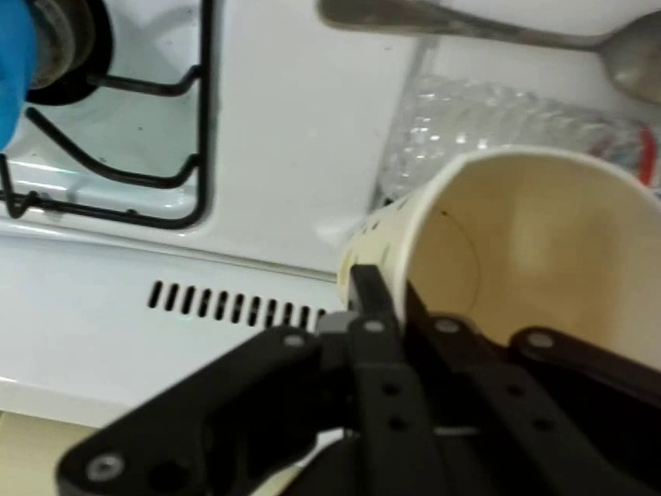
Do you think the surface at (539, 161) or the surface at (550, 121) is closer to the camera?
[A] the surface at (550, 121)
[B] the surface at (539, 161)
B
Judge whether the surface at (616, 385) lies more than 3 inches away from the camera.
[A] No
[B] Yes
B
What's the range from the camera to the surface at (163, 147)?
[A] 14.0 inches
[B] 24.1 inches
A
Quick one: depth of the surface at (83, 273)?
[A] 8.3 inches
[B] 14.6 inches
B
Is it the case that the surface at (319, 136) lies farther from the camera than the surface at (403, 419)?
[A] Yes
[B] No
A
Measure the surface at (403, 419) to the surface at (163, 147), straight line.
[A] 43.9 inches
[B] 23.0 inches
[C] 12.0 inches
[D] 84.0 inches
C
